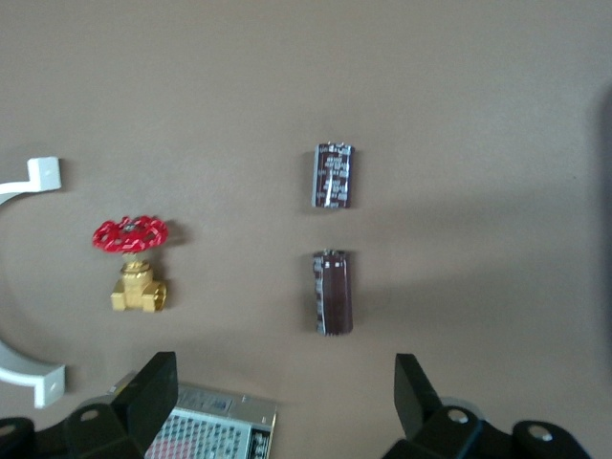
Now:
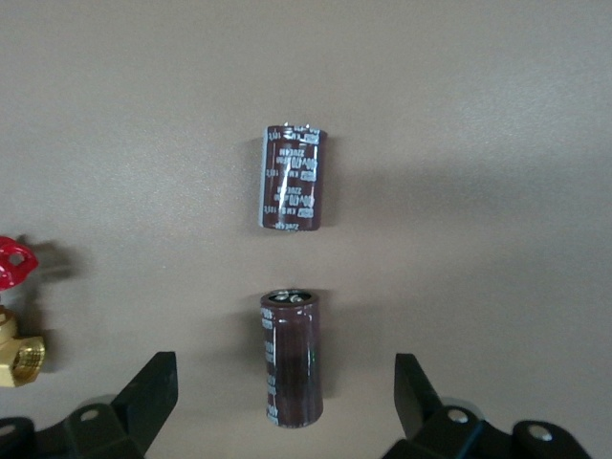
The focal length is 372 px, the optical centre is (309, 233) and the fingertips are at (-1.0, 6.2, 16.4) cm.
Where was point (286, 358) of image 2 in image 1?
[329, 289]
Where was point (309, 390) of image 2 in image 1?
[344, 310]
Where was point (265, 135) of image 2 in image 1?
[316, 149]
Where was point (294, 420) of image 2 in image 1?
[334, 329]
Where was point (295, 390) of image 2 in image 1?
[335, 310]
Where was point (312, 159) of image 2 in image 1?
[346, 163]
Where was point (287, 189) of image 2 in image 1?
[332, 182]
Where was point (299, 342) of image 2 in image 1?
[338, 279]
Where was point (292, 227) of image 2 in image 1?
[334, 205]
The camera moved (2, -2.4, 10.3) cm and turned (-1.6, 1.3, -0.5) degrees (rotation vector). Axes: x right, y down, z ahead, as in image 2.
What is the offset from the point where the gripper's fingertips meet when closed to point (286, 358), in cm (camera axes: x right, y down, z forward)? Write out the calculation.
Same point in image 1: (329, 289)
Lens distortion: small
Without the rotation = (329, 289) rotated by (1.6, -1.3, 0.5) degrees = (320, 279)
Shift in y = 279 - 358 = -79 px
Pixels from centre = 279 - 233 = 46 px
Depth = (focal length × move down - pixels from centre × move ahead) / shift = (372 × (-2.4) - 46 × 10.3) / (-79) = (-892.8 - 473.8) / (-79) = -1366.6 / (-79) = 17.3 cm
Right of the camera = (x - centre x) × depth / focal length = (286 - 309) × 17.3 / 372 = -1.1 cm
Down from the camera = (y - centre y) × depth / focal length = (358 - 233) × 17.3 / 372 = 5.8 cm
From the fingertips = (right, down, depth) - fingertips = (-1.1, 5.8, 17.3) - (-1.0, 6.2, 16.4) = (-0.1, -0.4, 0.9) cm
Would closing now pinch that exact spot? maybe
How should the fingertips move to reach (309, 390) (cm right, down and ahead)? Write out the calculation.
Same point in image 1: (344, 310)
Lens distortion: small
Without the rotation = (344, 310) rotated by (1.6, -1.3, 0.5) degrees = (335, 299)
Shift in y = 299 - 390 = -91 px
Pixels from centre = 299 - 233 = 66 px
Depth = (focal length × move down - pixels from centre × move ahead) / shift = (372 × (-2.4) - 66 × 10.3) / (-91) = (-892.8 - 679.8) / (-91) = -1572.6 / (-91) = 17.3 cm
Right of the camera = (x - centre x) × depth / focal length = (309 - 309) × 17.3 / 372 = 0.0 cm
Down from the camera = (y - centre y) × depth / focal length = (390 - 233) × 17.3 / 372 = 7.3 cm
From the fingertips = (right, down, depth) - fingertips = (0.0, 7.3, 17.3) - (-1.0, 6.2, 16.4) = (1.0, 1.1, 0.9) cm
Would closing now pinch that exact spot? maybe
